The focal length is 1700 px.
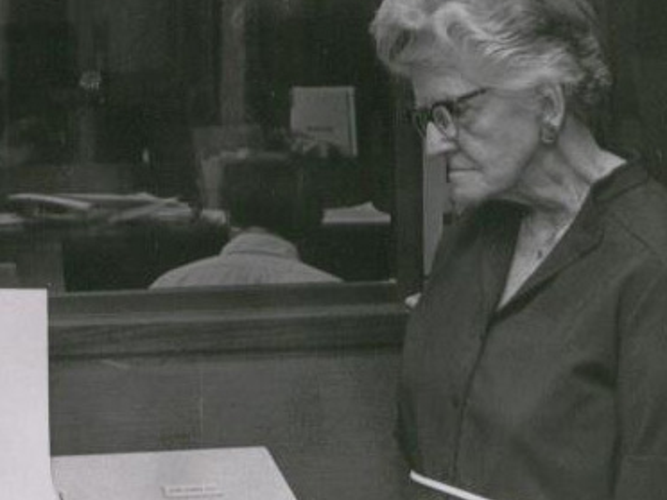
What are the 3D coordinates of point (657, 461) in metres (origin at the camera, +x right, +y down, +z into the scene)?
(0.35, 0.23, 1.87)

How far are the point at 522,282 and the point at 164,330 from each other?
528 millimetres

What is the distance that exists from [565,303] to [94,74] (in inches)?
30.8

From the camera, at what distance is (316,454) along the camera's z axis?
2345mm

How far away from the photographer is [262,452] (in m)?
2.10

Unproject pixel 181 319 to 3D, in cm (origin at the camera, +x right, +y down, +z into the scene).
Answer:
(-21, 10, 230)

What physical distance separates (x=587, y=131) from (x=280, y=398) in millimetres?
580

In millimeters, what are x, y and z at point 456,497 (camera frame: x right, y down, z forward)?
(141, 287, 2002)

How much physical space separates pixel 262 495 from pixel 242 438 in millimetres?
343

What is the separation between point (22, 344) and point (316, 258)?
0.69 meters

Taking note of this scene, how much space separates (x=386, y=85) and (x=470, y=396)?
1.95ft

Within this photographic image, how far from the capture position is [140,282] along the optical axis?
2.38 metres

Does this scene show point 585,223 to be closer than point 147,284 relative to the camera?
Yes

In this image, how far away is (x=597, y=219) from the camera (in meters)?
1.99

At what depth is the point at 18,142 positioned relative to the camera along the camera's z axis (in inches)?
92.5

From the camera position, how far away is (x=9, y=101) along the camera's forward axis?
7.69 feet

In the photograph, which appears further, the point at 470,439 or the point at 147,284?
the point at 147,284

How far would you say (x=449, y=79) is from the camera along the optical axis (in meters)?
2.00

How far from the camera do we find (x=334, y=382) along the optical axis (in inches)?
92.9

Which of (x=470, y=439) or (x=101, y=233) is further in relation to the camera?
(x=101, y=233)

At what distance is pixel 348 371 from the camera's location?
2.37 meters
